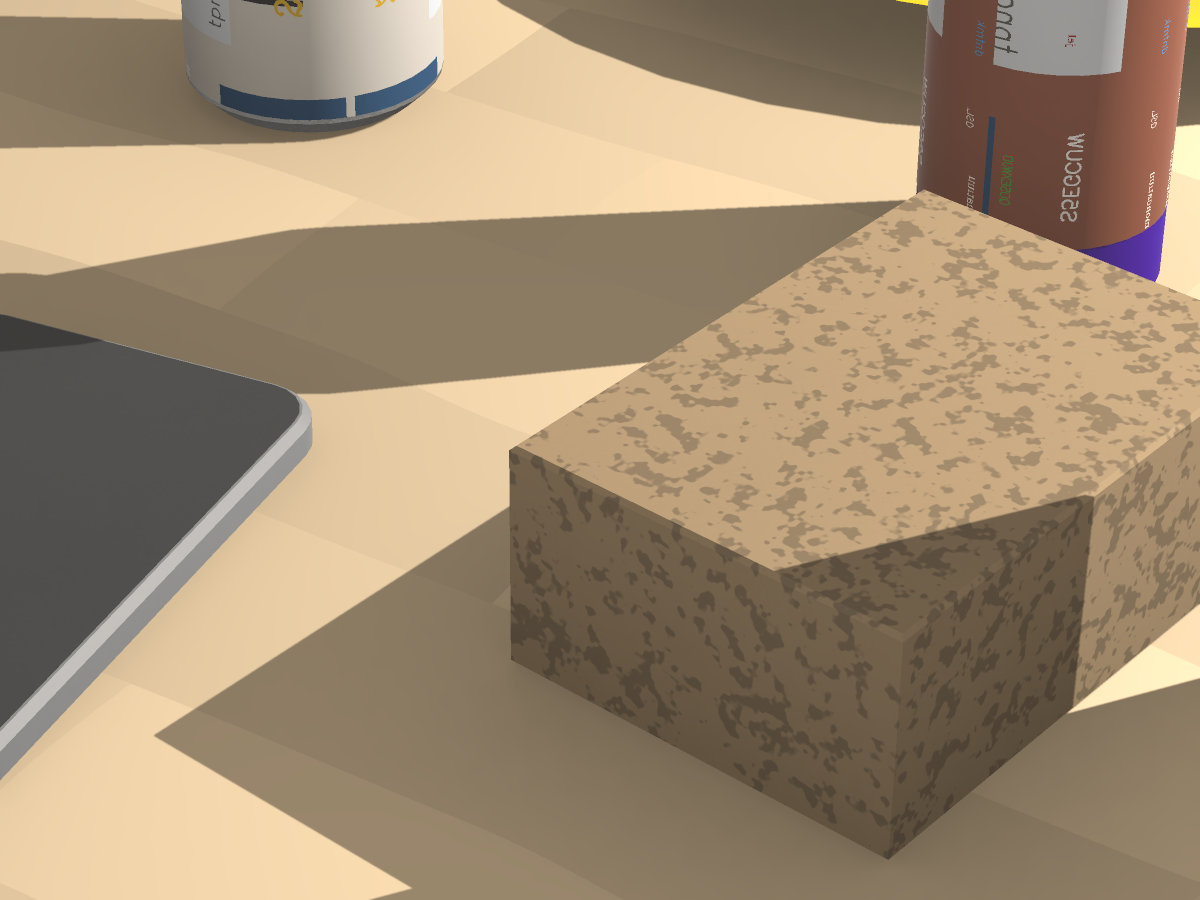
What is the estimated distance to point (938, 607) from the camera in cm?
50.5

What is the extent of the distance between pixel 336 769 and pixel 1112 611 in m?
0.123

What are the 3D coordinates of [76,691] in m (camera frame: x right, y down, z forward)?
(-0.082, 0.038, 0.551)

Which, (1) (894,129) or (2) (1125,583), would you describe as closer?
(2) (1125,583)

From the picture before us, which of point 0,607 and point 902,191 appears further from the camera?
point 902,191

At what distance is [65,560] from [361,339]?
93 millimetres

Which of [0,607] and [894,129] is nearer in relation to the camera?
[0,607]

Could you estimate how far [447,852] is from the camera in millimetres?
524

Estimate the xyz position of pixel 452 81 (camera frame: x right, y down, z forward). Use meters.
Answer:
(-0.031, -0.076, 0.728)

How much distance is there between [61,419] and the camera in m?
0.606

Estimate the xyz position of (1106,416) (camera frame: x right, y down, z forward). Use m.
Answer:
(0.079, -0.005, 0.547)

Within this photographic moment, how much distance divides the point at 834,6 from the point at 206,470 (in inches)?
8.86

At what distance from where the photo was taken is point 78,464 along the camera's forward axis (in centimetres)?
59.4

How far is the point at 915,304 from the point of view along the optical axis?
575mm

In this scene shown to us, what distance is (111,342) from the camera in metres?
0.627

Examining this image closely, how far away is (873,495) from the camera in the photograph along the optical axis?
0.529 m

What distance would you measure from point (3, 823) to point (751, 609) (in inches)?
4.61

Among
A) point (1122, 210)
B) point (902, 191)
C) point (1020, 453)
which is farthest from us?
point (902, 191)

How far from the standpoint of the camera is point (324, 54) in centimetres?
69.5

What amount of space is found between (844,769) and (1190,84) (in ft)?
0.846

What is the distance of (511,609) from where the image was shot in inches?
21.90

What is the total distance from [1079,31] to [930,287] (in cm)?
6.7

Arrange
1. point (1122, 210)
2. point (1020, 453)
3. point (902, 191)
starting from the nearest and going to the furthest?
point (1020, 453)
point (1122, 210)
point (902, 191)
